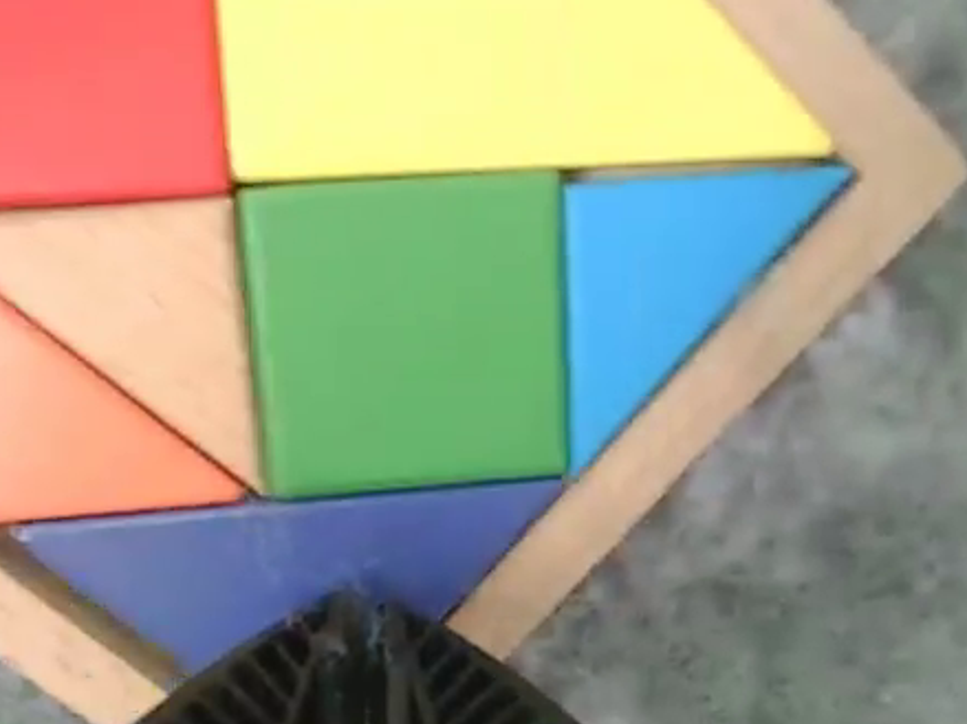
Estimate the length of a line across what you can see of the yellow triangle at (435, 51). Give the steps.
Actual size ≈ 5.6 cm
Edges: (223, 60), (742, 40)
Apparent size = sqrt((742 - 223)^2 + (60 - 40)^2) = 519 px
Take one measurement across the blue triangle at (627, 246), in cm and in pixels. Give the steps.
Actual size ≈ 2.4 cm
Edges: (567, 191), (713, 325)
Apparent size = sqrt((713 - 567)^2 + (325 - 191)^2) = 198 px
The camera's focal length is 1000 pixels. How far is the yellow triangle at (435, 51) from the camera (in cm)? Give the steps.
Depth = focal length * actual size / apparent size = 1000 * 5.6 / 519 = 10.8 cm
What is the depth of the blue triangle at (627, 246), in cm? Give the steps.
Depth = focal length * actual size / apparent size = 1000 * 2.4 / 198 = 12.1 cm
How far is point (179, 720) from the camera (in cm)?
9.9
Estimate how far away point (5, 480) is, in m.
0.115
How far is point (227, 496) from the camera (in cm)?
11.7
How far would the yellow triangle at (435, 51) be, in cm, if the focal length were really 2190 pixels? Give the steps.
Depth = focal length * actual size / apparent size = 2190 * 5.6 / 519 = 23.6 cm
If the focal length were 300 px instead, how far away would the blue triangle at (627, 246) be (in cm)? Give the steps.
Depth = focal length * actual size / apparent size = 300 * 2.4 / 198 = 3.6 cm
